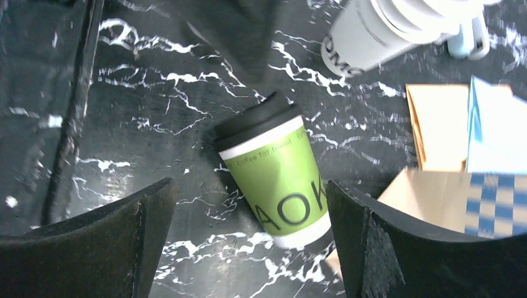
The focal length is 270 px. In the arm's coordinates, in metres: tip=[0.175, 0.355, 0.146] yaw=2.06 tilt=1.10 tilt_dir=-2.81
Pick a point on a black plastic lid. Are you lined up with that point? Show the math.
Black plastic lid: pixel (270, 114)
Spot straight below the gripper: (216, 194)
Gap right in the picture ≈ 0.027 m
Gap up in the picture ≈ 0.058 m
Picture right, in the arm's axes = (cos(yaw), sin(yaw)) = (cos(2.06), sin(2.06)) = (-0.470, 0.883)
Picture up, in the arm's axes = (-sin(yaw), cos(yaw)) = (-0.883, -0.470)
Move = gap right · picture right + gap up · picture up = 0.027 · (-0.470, 0.883) + 0.058 · (-0.883, -0.470) = (-0.064, -0.003) m
Target = tip + move = (0.175, 0.355) + (-0.064, -0.003) = (0.111, 0.352) m
Length of the move = √((-0.064)² + (-0.003)²) = 0.064 m
Lined up (within 0.02 m)? 0.064 ≥ 0.02, so no
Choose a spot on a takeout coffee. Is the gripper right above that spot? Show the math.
Takeout coffee: pixel (262, 146)
Spot straight below the gripper: (216, 194)
Gap right in the picture ≈ 0.022 m
Gap up in the picture ≈ 0.033 m
Picture right, in the arm's axes = (cos(yaw), sin(yaw)) = (cos(2.06), sin(2.06)) = (-0.470, 0.883)
Picture up, in the arm's axes = (-sin(yaw), cos(yaw)) = (-0.883, -0.470)
Move = gap right · picture right + gap up · picture up = 0.022 · (-0.470, 0.883) + 0.033 · (-0.883, -0.470) = (-0.039, 0.004) m
Target = tip + move = (0.175, 0.355) + (-0.039, 0.004) = (0.136, 0.359) m
Length of the move = √((-0.039)² + 0.004²) = 0.039 m
Lined up (within 0.02 m)? 0.039 ≥ 0.02, so no
